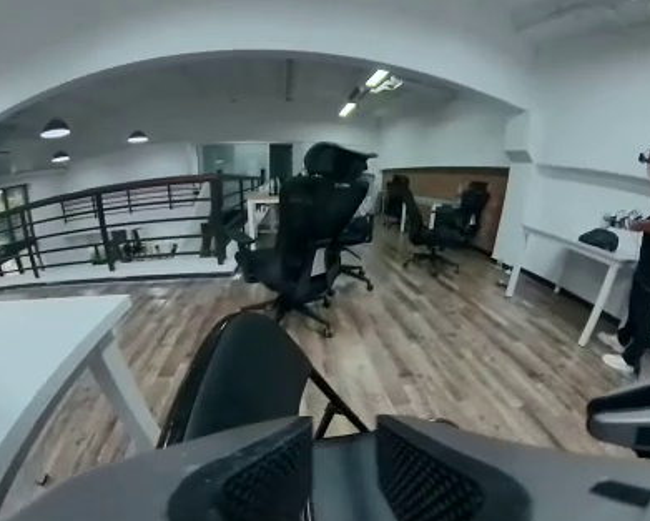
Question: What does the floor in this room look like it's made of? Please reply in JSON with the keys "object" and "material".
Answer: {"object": "floor", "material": "wood or wood-look planks"}

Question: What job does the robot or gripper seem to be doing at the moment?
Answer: No clear task is visible, as the gripper isn't holding anything and is just facing an office space.

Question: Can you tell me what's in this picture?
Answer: It shows an office with white walls, several black chairs, white tables, a dark railing and a person partly in view at the right, seen from above a gripper.

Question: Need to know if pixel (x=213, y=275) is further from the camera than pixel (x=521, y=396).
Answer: Yes.

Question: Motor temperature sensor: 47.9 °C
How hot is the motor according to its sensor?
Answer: The motor temperature sensor reads 47.9 °C.

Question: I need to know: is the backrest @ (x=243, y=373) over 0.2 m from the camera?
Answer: Yes.

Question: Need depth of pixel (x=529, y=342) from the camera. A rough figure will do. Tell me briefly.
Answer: Approximately 1.5 m.

